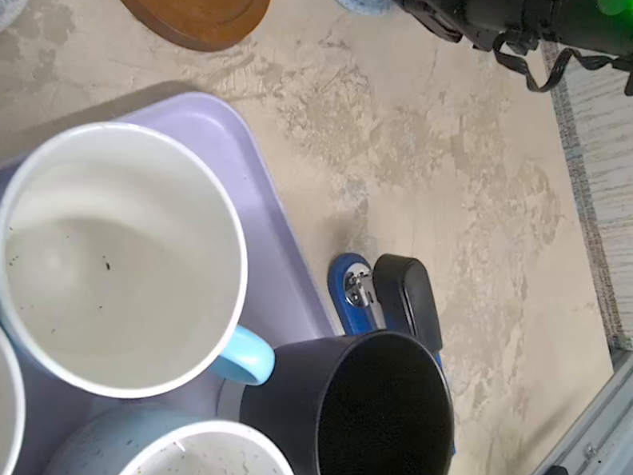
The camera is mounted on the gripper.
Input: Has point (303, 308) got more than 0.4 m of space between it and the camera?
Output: No.
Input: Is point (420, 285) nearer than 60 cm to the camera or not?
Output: Yes.
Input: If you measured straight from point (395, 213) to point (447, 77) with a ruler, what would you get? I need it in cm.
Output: About 13.3 cm.
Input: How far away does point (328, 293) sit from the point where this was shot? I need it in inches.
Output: Looks like 14.1 in.
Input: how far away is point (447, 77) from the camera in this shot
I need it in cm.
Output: Maybe 47.0 cm.
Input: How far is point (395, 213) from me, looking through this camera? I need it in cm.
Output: I'd estimate 40.8 cm.
